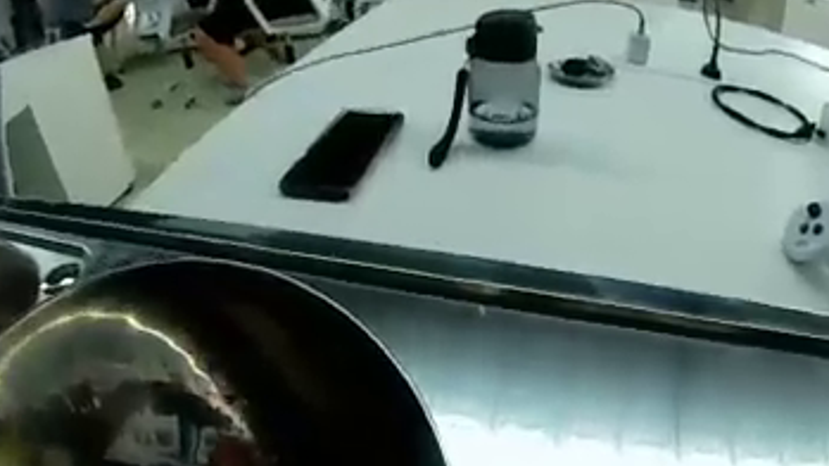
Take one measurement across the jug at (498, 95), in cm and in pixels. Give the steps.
Real size ~ 8.2 cm
Endpoints: (458, 82), (537, 108)
Size in the image = sqrt((537 - 458)**2 + (108 - 82)**2) = 83 px
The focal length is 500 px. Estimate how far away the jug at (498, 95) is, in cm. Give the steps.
Distance = focal length * real size / size in the image = 500 * 8.2 / 83 = 49.4 cm
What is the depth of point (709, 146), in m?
0.50
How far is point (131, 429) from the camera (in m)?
0.15
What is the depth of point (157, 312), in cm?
15.7
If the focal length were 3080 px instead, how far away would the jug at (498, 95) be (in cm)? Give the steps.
Distance = focal length * real size / size in the image = 3080 * 8.2 / 83 = 304.3 cm
